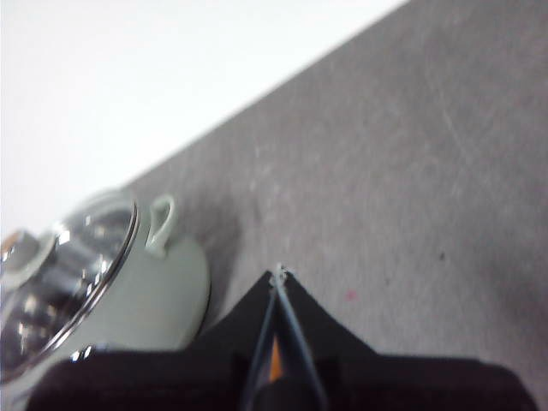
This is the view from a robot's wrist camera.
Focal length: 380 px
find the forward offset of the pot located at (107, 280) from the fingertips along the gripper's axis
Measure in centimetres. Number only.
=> 18.8
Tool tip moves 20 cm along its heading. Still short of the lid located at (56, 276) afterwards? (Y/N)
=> Y
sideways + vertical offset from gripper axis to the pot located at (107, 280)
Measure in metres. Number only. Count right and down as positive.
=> (-0.157, 0.119)
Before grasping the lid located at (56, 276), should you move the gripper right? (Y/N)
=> N
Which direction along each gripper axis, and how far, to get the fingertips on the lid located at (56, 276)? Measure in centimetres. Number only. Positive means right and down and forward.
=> (-26.3, 17.1, 28.0)
